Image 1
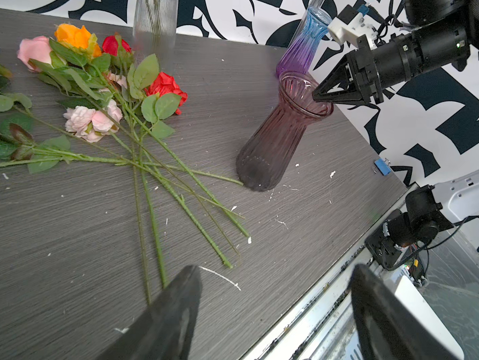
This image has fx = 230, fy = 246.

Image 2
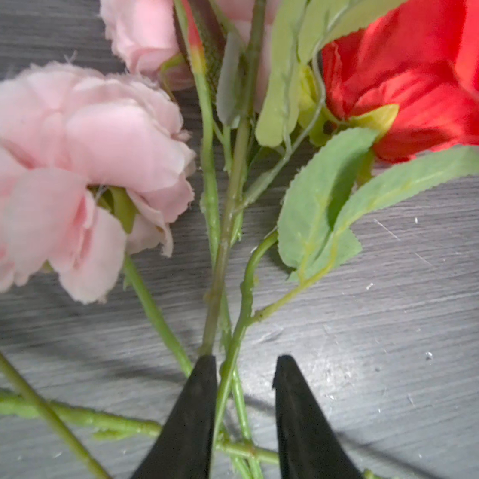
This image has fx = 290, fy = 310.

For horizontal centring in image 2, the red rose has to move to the left.
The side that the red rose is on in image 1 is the left.
